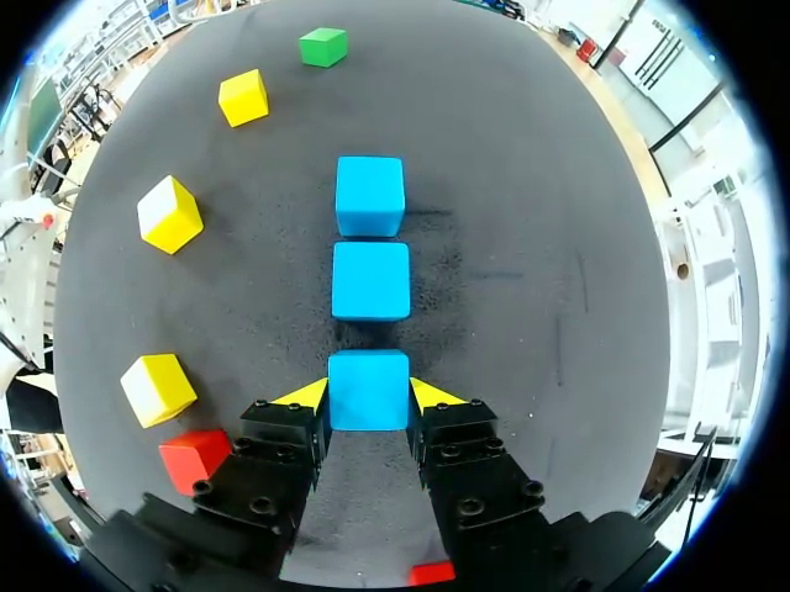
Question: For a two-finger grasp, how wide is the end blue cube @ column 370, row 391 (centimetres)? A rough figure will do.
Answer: about 3 cm

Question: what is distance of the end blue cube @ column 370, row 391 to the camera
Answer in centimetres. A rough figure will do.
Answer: about 9 cm

